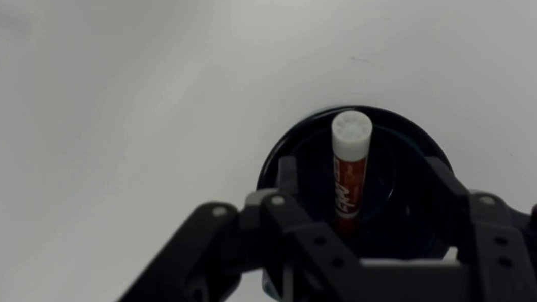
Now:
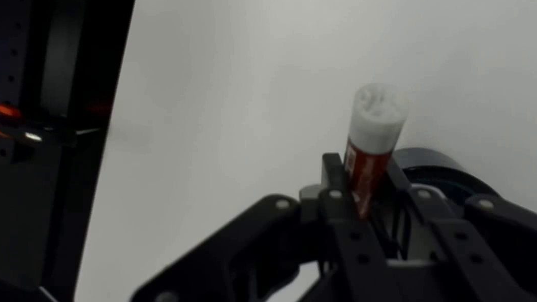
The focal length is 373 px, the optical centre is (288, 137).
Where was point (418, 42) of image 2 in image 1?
[392, 7]
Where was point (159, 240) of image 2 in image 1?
[17, 165]
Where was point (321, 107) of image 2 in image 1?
[265, 51]
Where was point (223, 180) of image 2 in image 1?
[123, 108]
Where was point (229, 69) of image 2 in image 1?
out of view
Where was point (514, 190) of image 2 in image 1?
hidden
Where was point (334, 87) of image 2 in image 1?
[286, 30]
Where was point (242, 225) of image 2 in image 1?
on the gripper
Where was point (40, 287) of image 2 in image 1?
out of view
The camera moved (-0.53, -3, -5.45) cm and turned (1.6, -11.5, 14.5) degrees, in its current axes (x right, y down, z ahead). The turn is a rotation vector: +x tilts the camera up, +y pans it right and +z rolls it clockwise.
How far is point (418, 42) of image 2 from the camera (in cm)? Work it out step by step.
Match in image 1: (392, 7)
Lens distortion: small
Corrected for the turn = (392, 7) rotated by (-1.6, 11.5, -14.5) degrees = (438, -23)
Shift in y = -23 - 42 = -65 px
Pixels from centre = -23 - 137 = -160 px
Depth = (focal length * move down - pixels from centre * move ahead) / shift = (373 * (-3) - (-160) * (-5.45)) / (-65) = (-1119 - 872) / (-65) = -1991 / (-65) = 30.6 cm
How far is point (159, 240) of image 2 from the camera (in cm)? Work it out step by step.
Match in image 1: (17, 165)
Lens distortion: small
Corrected for the turn = (17, 165) rotated by (-1.6, 11.5, -14.5) degrees = (131, 223)
Shift in x = 131 - 159 = -28 px
Pixels from centre = 131 - 288 = -157 px
Depth = (focal length * move right - pixels from centre * move ahead) / shift = (373 * (-0.53) - (-157) * (-5.45)) / (-28) = (-197.69 - 855.65) / (-28) = -1053.34 / (-28) = 37.6 cm
